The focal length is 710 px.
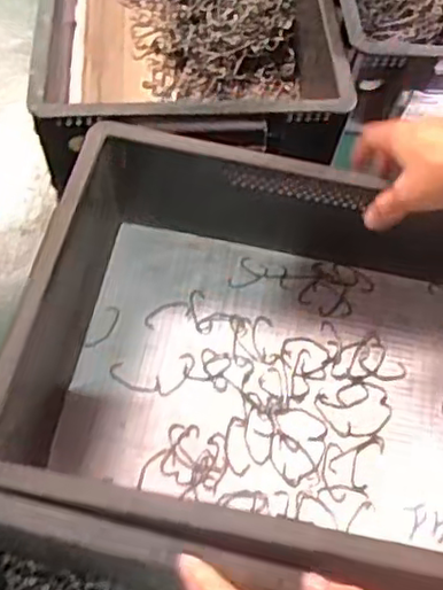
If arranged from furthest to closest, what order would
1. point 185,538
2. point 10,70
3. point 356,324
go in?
point 10,70 > point 356,324 > point 185,538

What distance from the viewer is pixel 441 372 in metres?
0.564

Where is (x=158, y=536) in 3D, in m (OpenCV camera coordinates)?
(-0.030, 0.118, 0.389)

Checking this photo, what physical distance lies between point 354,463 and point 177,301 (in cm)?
17.6

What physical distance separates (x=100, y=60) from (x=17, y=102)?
87 mm

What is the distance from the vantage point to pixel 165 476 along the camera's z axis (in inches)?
20.42

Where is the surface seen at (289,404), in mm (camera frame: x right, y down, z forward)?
(51, 78, 547)

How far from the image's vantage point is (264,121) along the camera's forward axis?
526mm

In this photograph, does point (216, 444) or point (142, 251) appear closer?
point (216, 444)

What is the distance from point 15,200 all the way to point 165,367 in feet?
0.675

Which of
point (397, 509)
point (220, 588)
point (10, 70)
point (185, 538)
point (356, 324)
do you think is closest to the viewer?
point (220, 588)

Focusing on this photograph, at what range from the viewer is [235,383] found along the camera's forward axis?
21.65 inches

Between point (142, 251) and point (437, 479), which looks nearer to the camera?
point (437, 479)

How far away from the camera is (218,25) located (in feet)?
2.183

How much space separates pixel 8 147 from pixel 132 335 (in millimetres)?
223

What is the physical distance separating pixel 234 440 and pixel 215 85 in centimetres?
32.6

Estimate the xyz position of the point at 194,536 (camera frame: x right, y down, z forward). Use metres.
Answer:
(-0.013, 0.118, 0.390)

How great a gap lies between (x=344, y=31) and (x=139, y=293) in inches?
10.78

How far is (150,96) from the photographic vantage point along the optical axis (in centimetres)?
65.8

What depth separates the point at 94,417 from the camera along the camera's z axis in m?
0.527

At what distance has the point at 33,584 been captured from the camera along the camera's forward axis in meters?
0.473

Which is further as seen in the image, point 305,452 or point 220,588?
point 305,452

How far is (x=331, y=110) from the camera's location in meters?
0.529
